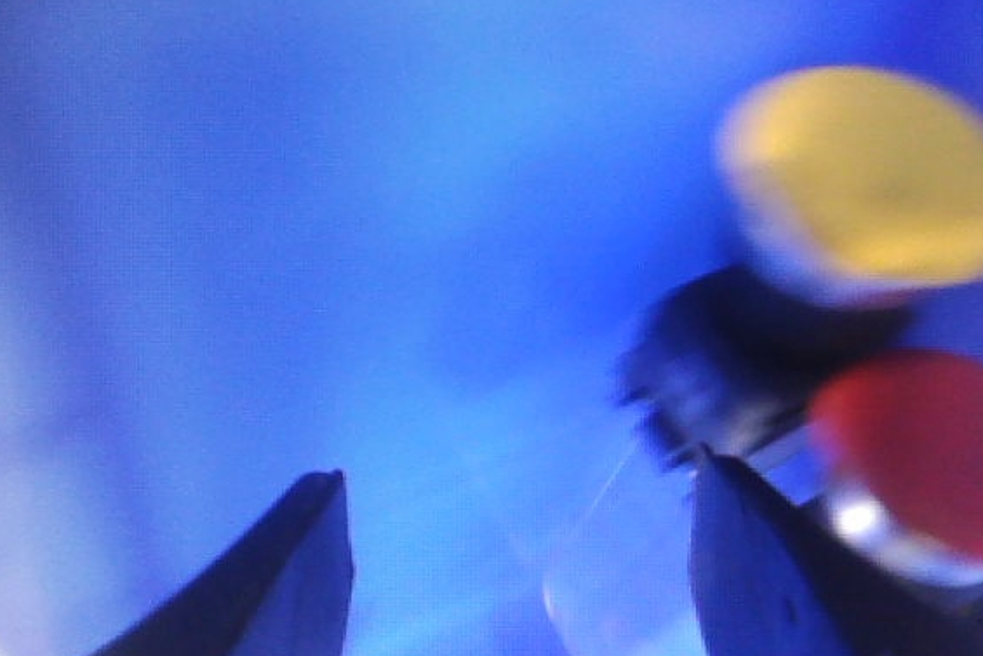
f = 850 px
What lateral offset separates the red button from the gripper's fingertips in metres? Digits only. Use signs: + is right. 0.066
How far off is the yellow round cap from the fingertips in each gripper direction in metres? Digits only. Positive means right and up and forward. (0.060, 0.039, 0.033)
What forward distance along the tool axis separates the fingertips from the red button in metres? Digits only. 0.017
